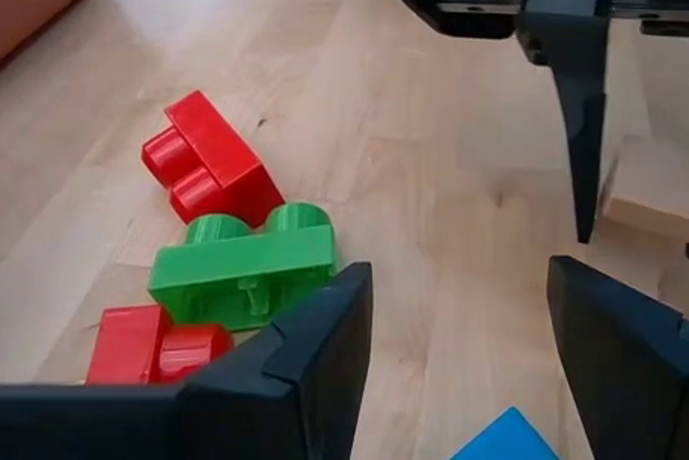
Report the longest visible dimension of the green block at (228, 278). Tell me briefly.
close to 6.3 centimetres
Would you mind estimating how wide the green block at (228, 278) is? Tell me briefly.
roughly 4.2 centimetres
Okay, the green block at (228, 278) versus the red block at (201, 160): which one's closer to the camera? Tell me briefly.
The green block, I think.
